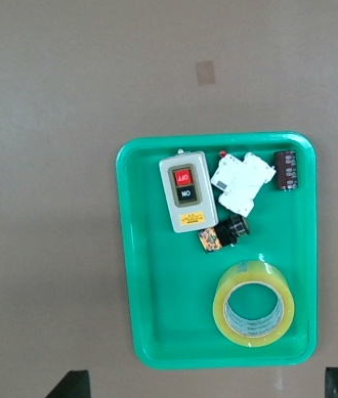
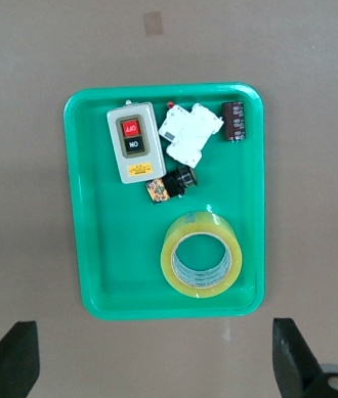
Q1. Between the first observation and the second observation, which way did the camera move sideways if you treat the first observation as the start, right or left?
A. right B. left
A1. A. right

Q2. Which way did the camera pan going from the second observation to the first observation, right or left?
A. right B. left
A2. B. left

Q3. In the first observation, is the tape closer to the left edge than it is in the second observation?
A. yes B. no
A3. B. no

